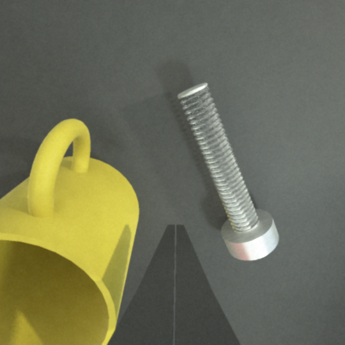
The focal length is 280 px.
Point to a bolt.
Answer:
[228, 180]

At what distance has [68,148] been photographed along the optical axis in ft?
0.64

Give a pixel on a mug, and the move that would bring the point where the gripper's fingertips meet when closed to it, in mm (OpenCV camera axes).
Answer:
(39,278), offset (-91, 40, 40)

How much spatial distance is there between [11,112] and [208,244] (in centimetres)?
17.2

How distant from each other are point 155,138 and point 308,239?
15.1 centimetres

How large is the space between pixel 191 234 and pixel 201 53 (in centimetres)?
13.3

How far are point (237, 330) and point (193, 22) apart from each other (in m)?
0.26

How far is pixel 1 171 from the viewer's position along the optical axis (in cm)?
20.2

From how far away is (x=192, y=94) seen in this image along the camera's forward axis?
15.7cm

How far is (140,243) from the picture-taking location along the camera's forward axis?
22.4 centimetres

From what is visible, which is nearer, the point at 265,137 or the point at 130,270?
the point at 265,137

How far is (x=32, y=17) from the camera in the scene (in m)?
0.17

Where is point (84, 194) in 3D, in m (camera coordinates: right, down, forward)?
(-0.047, 0.012, 0.152)

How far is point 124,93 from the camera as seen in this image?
0.600 ft

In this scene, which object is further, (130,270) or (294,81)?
(130,270)

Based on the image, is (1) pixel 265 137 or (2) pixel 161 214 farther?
(2) pixel 161 214

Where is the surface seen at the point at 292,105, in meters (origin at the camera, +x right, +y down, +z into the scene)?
(0.082, -0.046, 0.186)

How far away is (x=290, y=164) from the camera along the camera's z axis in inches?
7.91

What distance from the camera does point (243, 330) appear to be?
0.26 m
